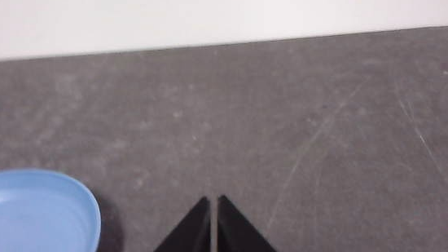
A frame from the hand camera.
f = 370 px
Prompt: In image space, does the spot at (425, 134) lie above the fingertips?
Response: Yes

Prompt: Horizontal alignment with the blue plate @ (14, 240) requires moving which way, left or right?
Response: Left

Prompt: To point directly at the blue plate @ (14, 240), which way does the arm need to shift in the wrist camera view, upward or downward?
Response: Down

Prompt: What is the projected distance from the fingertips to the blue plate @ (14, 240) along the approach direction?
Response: About 5.4 in

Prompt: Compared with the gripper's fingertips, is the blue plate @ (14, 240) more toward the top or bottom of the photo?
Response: Bottom

